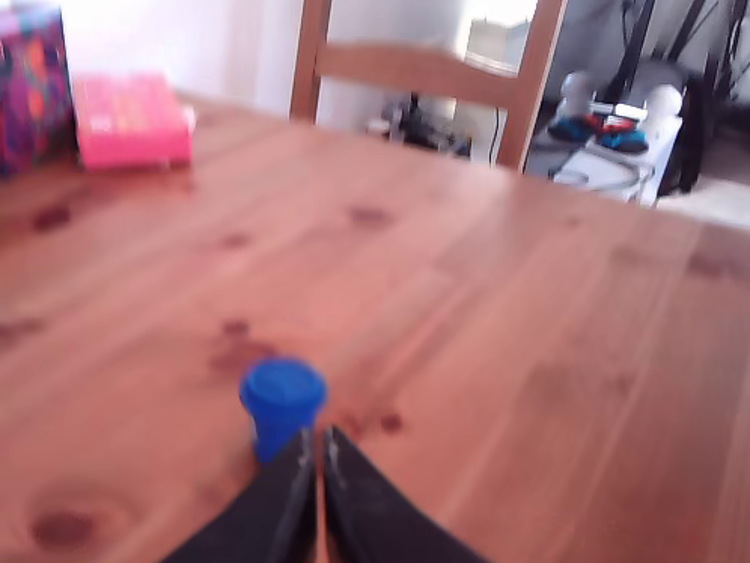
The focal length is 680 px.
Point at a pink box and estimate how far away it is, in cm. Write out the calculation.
Pixel: (131, 121)
Opposite edges: (77, 122), (187, 118)
Apparent span = √((187 - 77)² + (122 - 118)²) = 110 px
Physical span ≈ 9.0 cm
Distance from the camera = focal length × physical span / apparent span = 680 × 9.0 / 110 = 55.6 cm
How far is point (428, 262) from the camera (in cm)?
45.3
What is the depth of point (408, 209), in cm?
52.3
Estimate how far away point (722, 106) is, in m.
2.621
